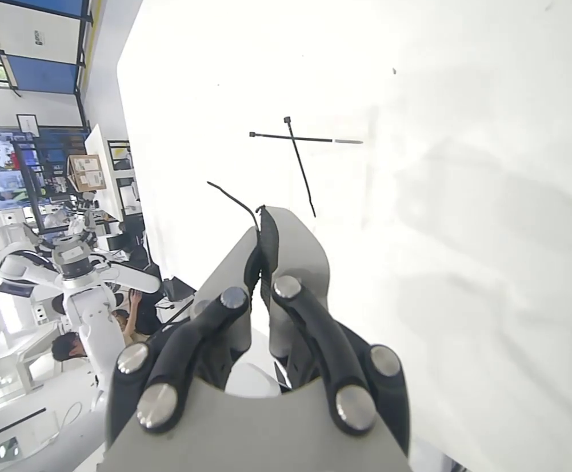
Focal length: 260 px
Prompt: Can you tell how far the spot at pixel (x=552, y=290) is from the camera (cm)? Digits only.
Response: 14.1

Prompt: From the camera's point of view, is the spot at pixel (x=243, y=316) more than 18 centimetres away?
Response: nope

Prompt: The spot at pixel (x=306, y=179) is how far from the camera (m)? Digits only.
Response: 0.258

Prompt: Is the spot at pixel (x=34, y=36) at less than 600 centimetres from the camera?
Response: yep

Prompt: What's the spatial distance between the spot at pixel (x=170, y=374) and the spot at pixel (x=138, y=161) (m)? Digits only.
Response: 0.792

